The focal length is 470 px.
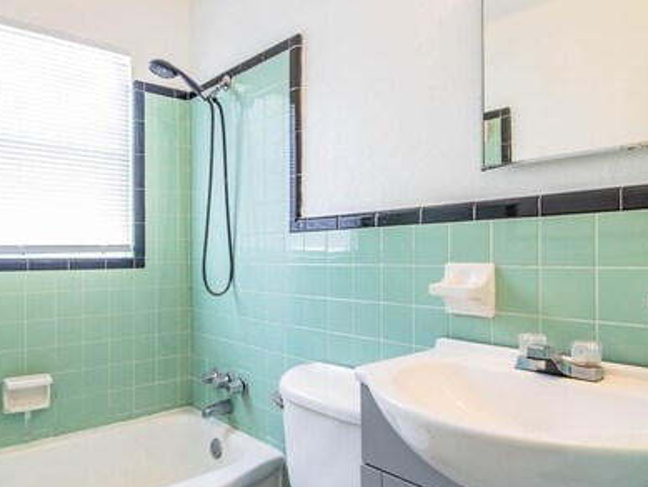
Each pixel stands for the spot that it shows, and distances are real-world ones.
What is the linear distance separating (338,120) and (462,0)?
19.3 inches

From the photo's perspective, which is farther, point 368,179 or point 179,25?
point 179,25

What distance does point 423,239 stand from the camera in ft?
4.58

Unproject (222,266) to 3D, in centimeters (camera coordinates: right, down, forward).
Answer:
(-48, 11, 212)

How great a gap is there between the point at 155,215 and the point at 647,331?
6.23 ft

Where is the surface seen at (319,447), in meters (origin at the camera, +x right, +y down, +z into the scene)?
(-0.02, 0.57, 1.30)

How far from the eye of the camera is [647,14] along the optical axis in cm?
108

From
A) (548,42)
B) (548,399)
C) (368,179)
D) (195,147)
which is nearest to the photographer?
(548,399)

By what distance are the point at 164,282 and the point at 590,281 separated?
5.76ft

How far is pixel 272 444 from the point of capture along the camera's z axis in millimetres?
1800

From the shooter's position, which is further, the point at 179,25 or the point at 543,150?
the point at 179,25

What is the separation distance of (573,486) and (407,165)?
0.95 m

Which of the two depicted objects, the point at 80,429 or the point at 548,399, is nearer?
the point at 548,399

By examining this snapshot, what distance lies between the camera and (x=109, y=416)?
6.57 feet

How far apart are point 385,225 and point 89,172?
4.60ft

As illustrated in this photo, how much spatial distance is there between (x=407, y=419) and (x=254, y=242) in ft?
4.08

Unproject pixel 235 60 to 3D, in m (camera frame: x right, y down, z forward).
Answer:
(-0.40, -0.81, 2.08)

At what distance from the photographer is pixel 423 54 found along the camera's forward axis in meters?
1.43

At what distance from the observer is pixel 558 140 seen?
1.19m

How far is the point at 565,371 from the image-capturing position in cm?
106

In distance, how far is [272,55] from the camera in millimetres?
1879

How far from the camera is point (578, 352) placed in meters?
1.08

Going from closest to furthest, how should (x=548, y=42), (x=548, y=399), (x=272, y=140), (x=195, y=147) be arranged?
1. (x=548, y=399)
2. (x=548, y=42)
3. (x=272, y=140)
4. (x=195, y=147)
